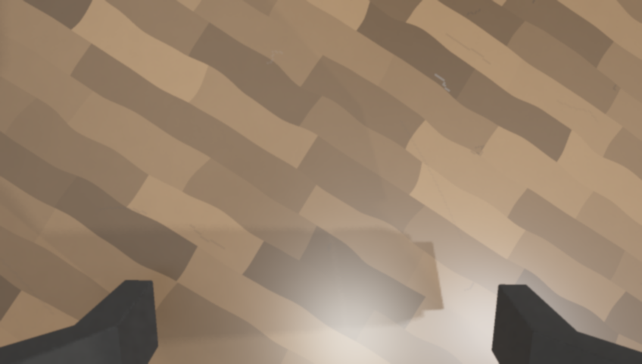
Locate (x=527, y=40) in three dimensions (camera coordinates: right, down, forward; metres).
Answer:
(0.062, -0.042, 0.145)

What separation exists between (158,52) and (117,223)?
0.047m

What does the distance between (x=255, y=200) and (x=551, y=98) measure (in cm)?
9.2

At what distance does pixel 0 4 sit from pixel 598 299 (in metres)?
0.185

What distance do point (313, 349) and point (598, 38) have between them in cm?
12.5

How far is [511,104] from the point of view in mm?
143

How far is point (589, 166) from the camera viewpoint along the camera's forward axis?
0.145 metres

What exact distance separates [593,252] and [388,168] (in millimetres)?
67

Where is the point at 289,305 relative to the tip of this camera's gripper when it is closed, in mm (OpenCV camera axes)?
(-9, 1, 17)

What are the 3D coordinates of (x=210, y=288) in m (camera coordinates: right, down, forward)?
(-0.030, 0.029, 0.131)

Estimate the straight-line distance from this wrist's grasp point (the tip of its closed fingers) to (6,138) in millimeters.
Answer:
94

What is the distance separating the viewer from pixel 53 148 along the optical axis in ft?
0.418

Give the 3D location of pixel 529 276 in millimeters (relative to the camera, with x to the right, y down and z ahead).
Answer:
(61, 27, 142)

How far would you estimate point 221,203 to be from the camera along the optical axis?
0.433 ft

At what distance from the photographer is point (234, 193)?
0.435 feet

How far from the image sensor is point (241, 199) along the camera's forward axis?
0.133m

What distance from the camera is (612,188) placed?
14.6 centimetres

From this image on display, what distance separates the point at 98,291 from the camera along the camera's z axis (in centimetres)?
12.7

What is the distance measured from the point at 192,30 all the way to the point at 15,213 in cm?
6.6

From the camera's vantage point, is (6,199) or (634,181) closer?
(6,199)

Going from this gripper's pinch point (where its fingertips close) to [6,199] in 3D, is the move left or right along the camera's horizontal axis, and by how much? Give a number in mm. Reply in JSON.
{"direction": "left", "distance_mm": 82}

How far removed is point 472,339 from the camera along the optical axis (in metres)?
0.139
